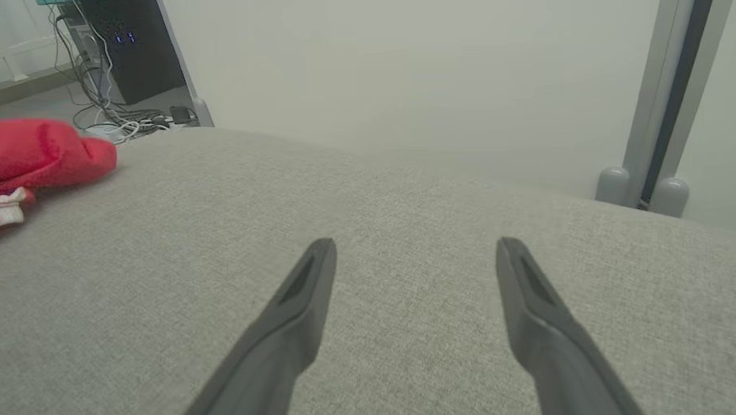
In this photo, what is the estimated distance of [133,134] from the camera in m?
1.549

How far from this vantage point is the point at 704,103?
1.411ft

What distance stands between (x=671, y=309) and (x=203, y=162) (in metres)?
0.391

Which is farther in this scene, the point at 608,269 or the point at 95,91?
the point at 95,91

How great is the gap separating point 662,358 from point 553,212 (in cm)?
12.6

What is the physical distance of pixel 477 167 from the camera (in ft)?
2.178

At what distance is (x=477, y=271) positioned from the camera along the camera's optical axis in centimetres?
21.2

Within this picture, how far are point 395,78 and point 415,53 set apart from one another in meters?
0.061

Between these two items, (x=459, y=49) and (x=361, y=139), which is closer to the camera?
(x=459, y=49)

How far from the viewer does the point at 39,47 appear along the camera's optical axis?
8.207 ft

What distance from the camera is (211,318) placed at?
207 mm

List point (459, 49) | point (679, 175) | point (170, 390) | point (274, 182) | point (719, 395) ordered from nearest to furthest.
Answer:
point (719, 395) → point (170, 390) → point (274, 182) → point (679, 175) → point (459, 49)

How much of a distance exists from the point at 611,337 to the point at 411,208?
0.496 ft

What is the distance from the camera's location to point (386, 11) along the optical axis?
2.063 feet

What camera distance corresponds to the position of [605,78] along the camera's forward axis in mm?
485

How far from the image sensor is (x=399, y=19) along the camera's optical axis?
62.2cm

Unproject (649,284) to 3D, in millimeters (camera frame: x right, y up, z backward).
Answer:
(144, -39, -190)

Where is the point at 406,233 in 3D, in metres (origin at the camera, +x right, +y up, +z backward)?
(0.024, -0.017, -0.253)

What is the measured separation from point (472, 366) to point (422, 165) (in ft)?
1.962

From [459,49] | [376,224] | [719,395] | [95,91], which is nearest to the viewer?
[719,395]

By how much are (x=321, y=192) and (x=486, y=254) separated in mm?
146

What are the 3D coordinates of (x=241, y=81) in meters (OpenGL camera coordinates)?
(-0.285, 0.284, -0.935)
